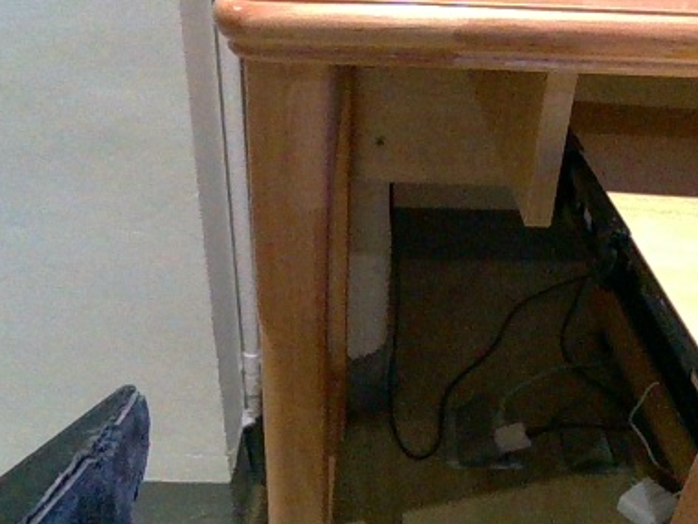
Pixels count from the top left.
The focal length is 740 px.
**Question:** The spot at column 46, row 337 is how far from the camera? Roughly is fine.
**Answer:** That's 0.77 m.

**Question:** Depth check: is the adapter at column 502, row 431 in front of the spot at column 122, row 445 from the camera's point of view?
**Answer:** no

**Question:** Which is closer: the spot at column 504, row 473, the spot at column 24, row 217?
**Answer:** The spot at column 24, row 217 is closer to the camera.

